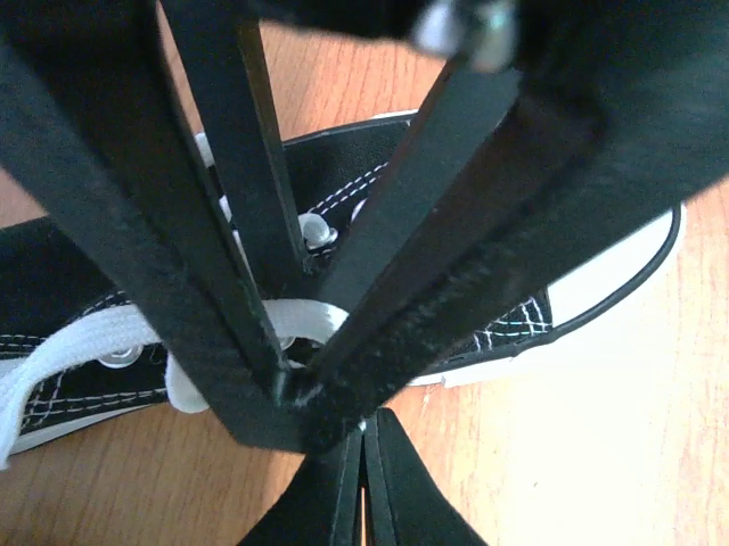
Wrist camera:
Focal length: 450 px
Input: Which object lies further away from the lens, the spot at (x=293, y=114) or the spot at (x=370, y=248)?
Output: Of the pair the spot at (x=293, y=114) and the spot at (x=370, y=248), the one farther out is the spot at (x=293, y=114).
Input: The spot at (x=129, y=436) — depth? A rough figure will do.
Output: Relative to the camera, the spot at (x=129, y=436) sits at a depth of 14 cm.
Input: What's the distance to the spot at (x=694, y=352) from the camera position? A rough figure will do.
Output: In this image, the depth of the spot at (x=694, y=352) is roughly 16 cm.
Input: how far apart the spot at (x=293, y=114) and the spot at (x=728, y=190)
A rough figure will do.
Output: The segment joining the spot at (x=293, y=114) and the spot at (x=728, y=190) has a length of 17 cm.
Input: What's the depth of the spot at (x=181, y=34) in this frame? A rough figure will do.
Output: The camera depth at the spot at (x=181, y=34) is 7 cm.
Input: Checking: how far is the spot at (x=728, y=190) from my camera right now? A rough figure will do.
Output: Seen from the camera, the spot at (x=728, y=190) lies at a depth of 17 cm.
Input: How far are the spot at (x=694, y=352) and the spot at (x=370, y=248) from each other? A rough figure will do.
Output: A straight line from the spot at (x=694, y=352) to the spot at (x=370, y=248) would be 14 cm long.
